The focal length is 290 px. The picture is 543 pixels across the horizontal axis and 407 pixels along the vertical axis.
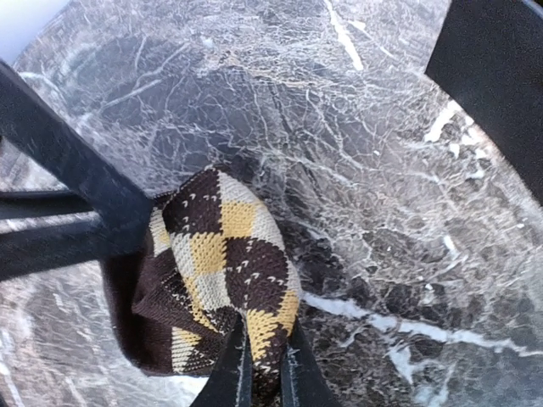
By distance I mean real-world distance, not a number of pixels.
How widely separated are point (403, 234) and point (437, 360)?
6.0 cm

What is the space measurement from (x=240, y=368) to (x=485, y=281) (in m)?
0.115

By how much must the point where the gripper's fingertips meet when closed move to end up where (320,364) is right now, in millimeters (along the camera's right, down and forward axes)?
(23, 16, 13)

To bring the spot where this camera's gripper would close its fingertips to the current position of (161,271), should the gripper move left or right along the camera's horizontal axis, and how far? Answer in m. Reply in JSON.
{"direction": "left", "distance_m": 0.036}

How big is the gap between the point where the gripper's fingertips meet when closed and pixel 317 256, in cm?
4.6

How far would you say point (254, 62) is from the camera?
15.9cm

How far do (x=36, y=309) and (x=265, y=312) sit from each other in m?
0.161

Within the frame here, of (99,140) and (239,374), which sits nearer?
(239,374)

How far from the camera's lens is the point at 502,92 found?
9.6 centimetres

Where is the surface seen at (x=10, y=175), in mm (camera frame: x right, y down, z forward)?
(-207, -22, 175)

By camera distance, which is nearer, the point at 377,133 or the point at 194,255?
the point at 194,255

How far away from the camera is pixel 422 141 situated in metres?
0.128

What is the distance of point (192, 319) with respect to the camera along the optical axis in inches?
3.67

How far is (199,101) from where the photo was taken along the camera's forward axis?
15.6cm

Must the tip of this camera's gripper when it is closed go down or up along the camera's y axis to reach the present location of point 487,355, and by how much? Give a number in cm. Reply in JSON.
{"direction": "down", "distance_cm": 1.8}

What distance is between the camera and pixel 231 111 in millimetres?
150

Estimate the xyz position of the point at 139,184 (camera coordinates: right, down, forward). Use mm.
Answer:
(-67, -10, 146)

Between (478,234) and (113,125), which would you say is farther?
(113,125)

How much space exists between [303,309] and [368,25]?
0.173 m

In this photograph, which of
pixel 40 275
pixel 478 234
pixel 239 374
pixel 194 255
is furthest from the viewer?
pixel 40 275

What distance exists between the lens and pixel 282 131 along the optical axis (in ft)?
0.464

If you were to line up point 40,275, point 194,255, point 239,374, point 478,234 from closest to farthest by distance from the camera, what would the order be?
point 239,374
point 194,255
point 478,234
point 40,275

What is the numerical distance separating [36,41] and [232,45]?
28.4cm

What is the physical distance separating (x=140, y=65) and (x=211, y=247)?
0.517ft

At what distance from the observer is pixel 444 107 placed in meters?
0.131

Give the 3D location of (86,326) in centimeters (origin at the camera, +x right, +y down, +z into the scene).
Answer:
(-9.6, 6.7, 12.8)

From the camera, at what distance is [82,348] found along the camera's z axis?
4.88 inches
